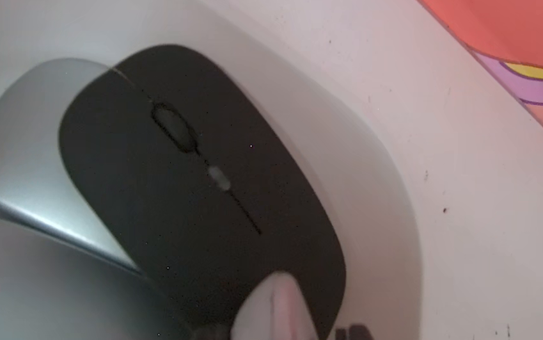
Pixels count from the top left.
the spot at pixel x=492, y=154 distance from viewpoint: 303 mm.
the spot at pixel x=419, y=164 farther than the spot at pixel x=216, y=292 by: 125 mm.
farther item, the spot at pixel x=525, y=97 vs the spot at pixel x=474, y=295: The spot at pixel x=525, y=97.
